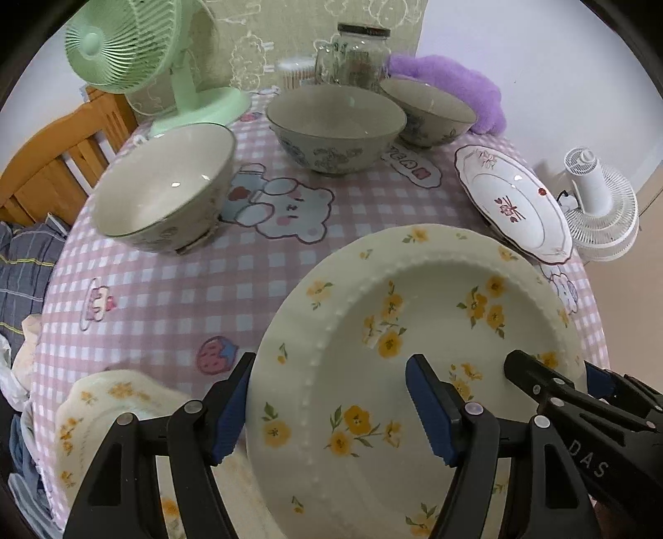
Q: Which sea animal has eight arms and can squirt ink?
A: An octopus
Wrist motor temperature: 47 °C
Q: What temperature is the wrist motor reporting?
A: The wrist motor is reporting 47 °C.
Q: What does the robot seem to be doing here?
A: Picking up or moving dishes
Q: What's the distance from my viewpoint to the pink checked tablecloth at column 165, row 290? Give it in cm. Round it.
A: 17 centimetres
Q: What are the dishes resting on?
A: A table with a checked cloth
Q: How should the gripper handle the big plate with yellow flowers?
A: Hold it gently but firmly by the rim and keep it from knocking against the other dishes.
